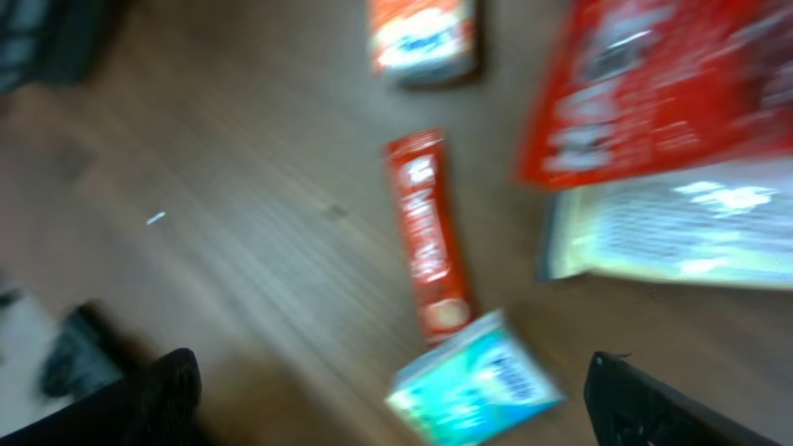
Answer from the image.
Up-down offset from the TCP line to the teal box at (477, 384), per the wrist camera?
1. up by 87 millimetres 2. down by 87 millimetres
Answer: 2.
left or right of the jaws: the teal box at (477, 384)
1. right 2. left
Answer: 1.
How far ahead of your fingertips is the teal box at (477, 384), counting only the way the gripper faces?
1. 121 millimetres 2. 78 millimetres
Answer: 2.
